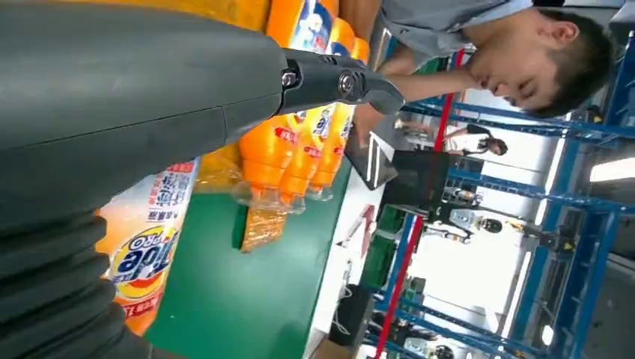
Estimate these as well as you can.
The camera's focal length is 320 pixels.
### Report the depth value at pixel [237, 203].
~45.1 centimeters.

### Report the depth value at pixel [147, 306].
~26.8 centimeters.

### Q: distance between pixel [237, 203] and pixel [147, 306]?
~19.9 centimeters.

